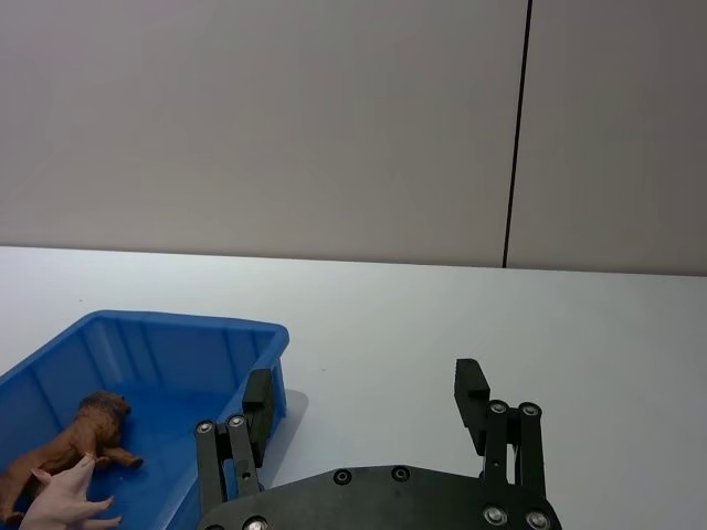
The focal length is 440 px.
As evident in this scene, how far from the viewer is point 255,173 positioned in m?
0.561

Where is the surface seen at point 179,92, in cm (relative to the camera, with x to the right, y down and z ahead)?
(-21.2, -21.3, 53.1)

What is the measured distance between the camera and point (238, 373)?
1.143 ft

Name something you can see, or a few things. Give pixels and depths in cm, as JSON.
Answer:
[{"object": "pig", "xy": [65, 505], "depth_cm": 24.7}, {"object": "brown animal", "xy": [81, 441], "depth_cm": 28.6}]

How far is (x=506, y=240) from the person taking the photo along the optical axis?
534mm

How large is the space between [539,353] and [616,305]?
12.9 centimetres

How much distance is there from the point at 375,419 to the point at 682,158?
1.372ft

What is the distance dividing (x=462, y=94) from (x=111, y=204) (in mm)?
502

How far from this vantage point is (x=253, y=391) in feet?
0.512

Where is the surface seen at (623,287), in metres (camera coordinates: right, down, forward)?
(0.301, 0.025, 0.478)

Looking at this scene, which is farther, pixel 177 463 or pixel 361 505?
pixel 177 463

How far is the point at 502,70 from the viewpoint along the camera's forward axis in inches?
17.82

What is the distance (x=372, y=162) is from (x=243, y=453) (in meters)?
0.432

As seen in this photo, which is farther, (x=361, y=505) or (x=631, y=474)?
(x=631, y=474)

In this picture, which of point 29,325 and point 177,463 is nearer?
point 177,463

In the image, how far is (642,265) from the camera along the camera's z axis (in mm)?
515

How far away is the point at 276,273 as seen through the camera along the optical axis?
557 millimetres

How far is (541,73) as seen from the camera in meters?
0.446
